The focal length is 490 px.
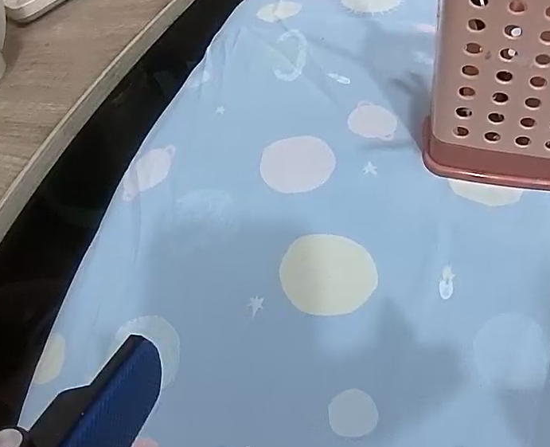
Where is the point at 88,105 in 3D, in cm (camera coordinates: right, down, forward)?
(-14.9, -8.9, 35.8)

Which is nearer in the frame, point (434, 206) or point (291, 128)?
point (434, 206)

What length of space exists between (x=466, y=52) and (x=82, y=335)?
0.270 metres

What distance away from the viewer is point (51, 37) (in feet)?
1.470

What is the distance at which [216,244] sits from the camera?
29.4 centimetres

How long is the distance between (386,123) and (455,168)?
65 millimetres

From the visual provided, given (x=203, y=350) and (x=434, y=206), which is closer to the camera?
(x=203, y=350)

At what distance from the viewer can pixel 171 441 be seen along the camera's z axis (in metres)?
0.226

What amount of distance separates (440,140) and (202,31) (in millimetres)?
357

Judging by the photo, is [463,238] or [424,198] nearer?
[463,238]

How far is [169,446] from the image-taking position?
0.736 feet

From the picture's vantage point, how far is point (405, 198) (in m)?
0.290

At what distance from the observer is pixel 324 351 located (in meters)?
0.243

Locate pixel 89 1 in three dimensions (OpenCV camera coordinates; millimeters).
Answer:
(-221, -245, 490)

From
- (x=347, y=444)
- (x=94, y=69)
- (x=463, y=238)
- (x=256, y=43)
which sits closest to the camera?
(x=347, y=444)

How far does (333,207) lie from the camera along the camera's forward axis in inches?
11.64

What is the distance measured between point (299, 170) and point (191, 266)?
0.094m

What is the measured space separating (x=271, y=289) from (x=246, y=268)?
0.068 ft

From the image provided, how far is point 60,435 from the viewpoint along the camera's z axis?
7.7 cm

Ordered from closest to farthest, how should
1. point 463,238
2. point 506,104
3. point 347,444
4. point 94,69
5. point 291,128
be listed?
point 347,444
point 506,104
point 463,238
point 291,128
point 94,69

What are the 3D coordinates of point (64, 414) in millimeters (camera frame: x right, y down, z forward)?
(-41, 36, 83)

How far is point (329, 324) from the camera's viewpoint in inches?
9.88

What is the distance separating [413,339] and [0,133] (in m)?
0.340
